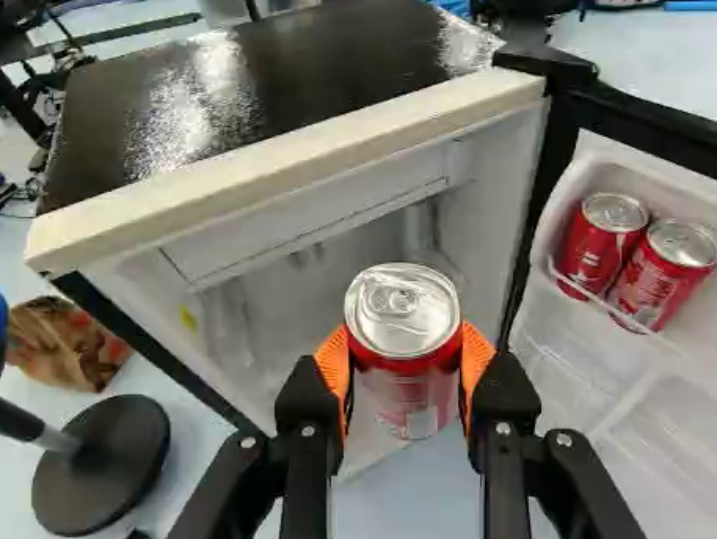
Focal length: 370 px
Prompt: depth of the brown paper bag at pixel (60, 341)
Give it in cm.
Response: around 102.7 cm

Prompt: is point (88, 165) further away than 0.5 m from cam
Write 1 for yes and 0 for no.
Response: 0

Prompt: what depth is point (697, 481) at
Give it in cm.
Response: around 37.5 cm

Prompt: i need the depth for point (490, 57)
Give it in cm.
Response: around 37.5 cm

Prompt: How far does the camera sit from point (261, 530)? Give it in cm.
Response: around 81.9 cm

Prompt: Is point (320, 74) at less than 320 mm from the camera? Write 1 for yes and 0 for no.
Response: 0

